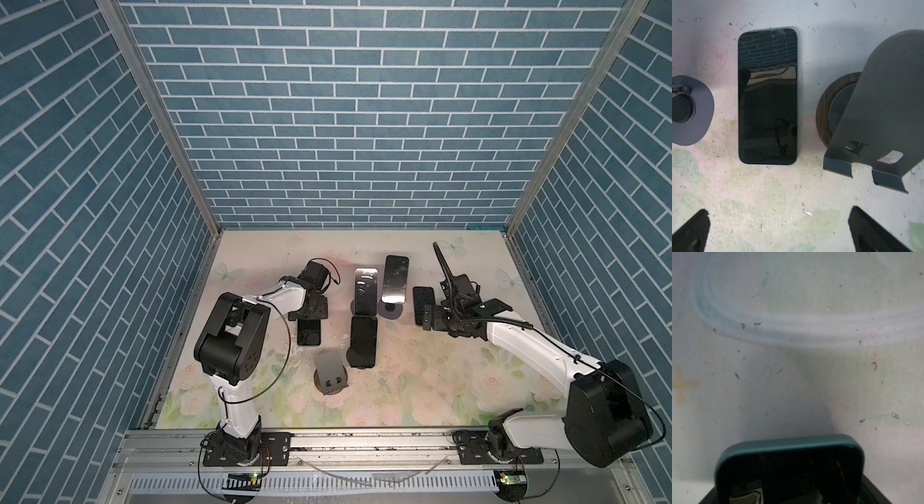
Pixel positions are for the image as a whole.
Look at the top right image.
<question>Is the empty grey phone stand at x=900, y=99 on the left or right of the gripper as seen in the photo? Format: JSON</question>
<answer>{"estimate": "right"}</answer>
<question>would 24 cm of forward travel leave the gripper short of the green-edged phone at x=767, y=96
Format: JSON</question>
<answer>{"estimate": false}</answer>
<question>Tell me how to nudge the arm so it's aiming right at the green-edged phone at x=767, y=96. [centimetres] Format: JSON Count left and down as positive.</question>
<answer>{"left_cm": 0.9, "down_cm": -4.7}</answer>
